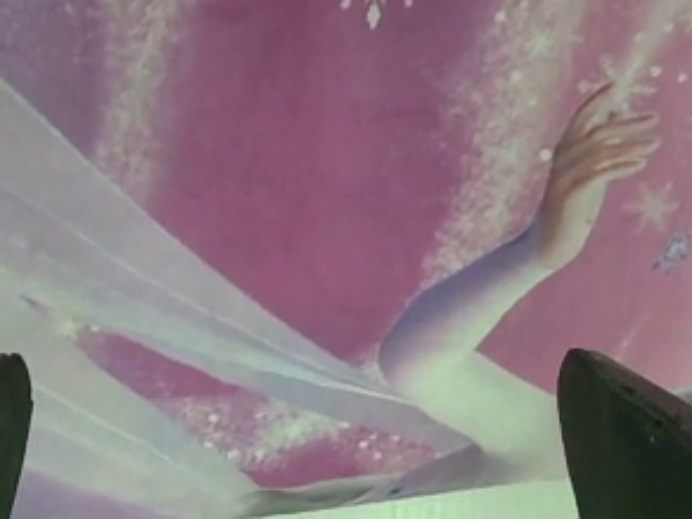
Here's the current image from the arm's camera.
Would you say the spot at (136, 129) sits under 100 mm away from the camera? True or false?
false
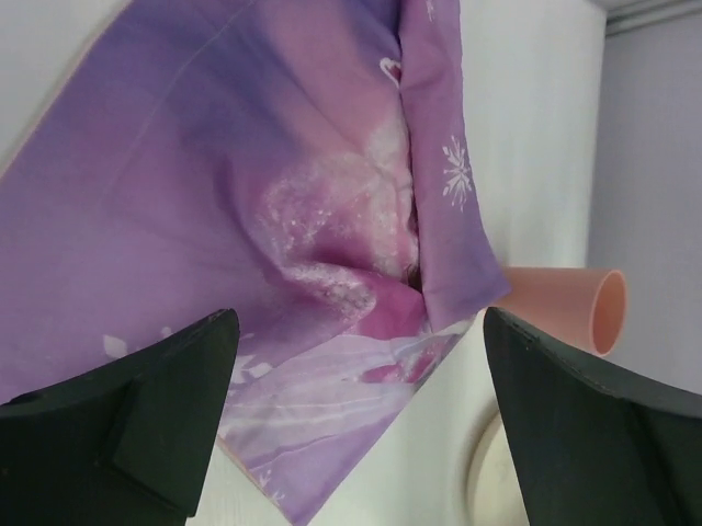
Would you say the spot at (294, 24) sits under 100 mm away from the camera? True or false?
false
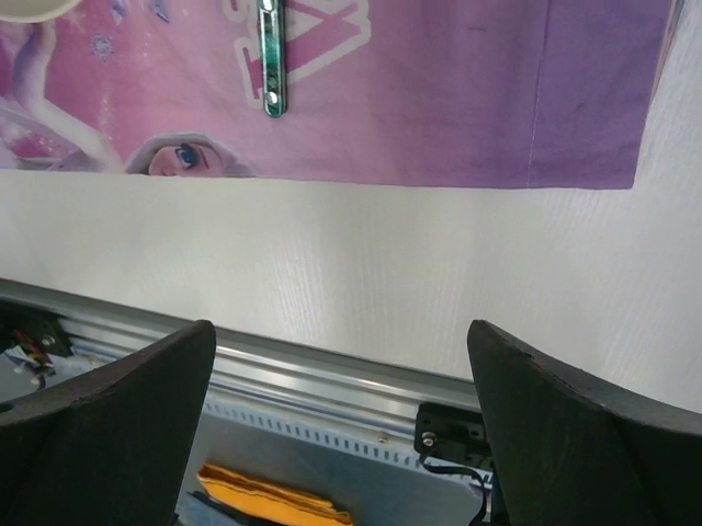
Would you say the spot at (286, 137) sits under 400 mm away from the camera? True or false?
true
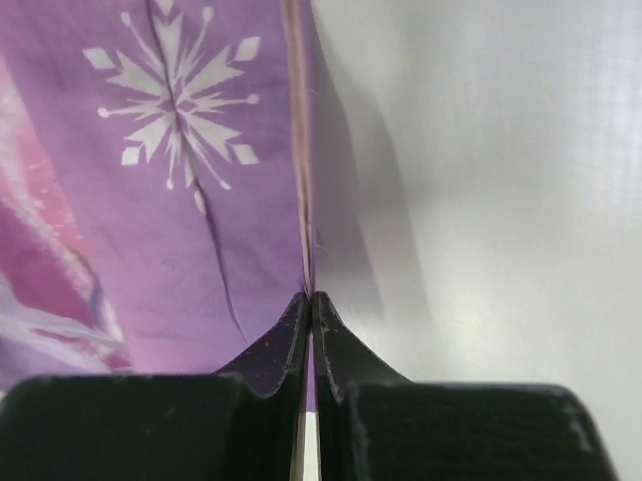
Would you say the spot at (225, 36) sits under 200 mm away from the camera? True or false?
true
